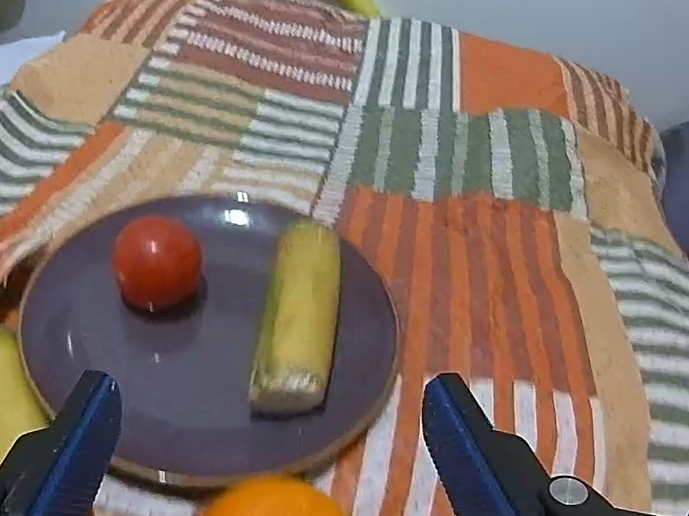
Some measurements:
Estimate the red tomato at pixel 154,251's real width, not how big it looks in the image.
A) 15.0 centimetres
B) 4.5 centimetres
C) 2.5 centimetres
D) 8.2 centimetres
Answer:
B) 4.5 centimetres
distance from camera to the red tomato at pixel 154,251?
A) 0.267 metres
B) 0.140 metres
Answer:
A) 0.267 metres
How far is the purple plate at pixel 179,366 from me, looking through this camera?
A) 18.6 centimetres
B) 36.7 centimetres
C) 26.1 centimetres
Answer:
C) 26.1 centimetres
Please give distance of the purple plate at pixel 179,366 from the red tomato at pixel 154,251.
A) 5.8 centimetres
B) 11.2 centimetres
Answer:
A) 5.8 centimetres
